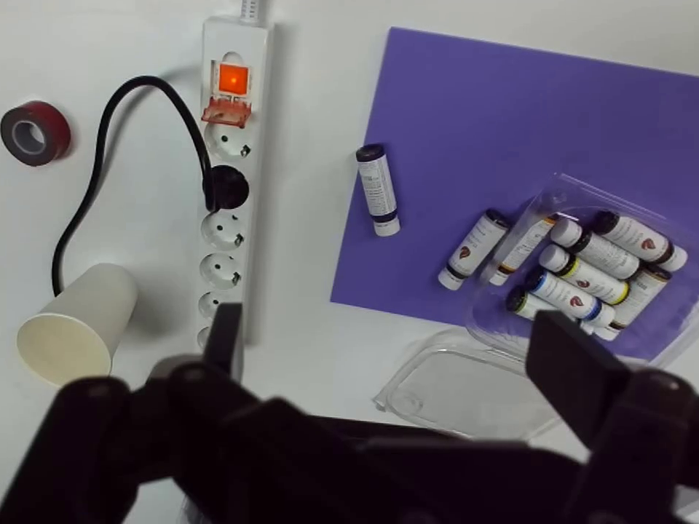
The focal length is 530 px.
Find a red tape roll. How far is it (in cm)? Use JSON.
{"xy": [34, 134], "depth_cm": 46.9}
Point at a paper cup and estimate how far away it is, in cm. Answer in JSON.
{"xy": [74, 328], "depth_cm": 45.9}
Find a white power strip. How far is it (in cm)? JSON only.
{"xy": [235, 239], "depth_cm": 48.8}
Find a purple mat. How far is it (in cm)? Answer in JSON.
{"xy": [476, 117], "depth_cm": 43.1}
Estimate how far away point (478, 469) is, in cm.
9.1
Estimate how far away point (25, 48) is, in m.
0.45
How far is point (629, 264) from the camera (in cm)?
45.3
